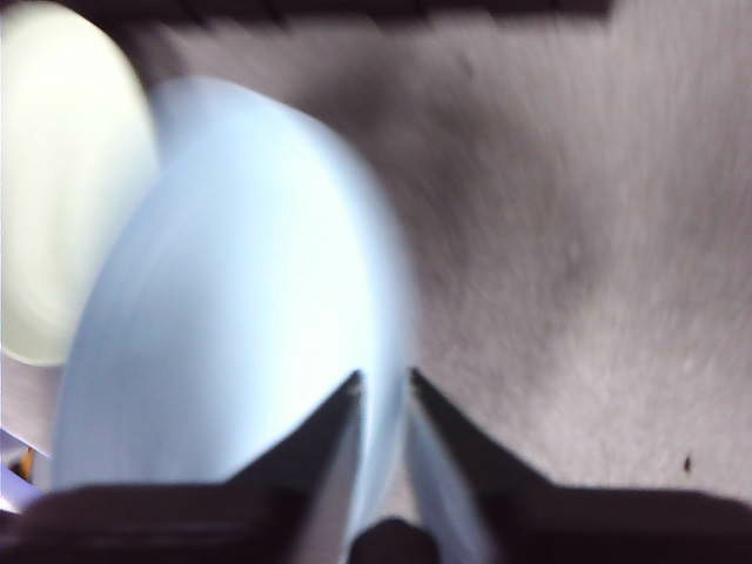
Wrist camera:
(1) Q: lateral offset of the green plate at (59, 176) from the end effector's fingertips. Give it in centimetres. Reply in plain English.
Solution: The arm's lateral step to align the jaws with the green plate at (59, 176) is 20.6 centimeters to the left.
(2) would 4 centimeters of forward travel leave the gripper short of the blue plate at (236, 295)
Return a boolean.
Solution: true
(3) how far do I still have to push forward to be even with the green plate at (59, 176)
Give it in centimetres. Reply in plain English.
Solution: Moving straight along its axis, the tool tip reaches the level of the green plate at (59, 176) after 23.2 centimeters.
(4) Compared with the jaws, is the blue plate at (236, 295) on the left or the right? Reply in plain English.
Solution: To reach the blue plate at (236, 295), the hand has to go left.
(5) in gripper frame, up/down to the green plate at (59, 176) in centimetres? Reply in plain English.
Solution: In the tool frame, the green plate at (59, 176)'s up/down displacement from the approach line is 1.2 centimeters up.
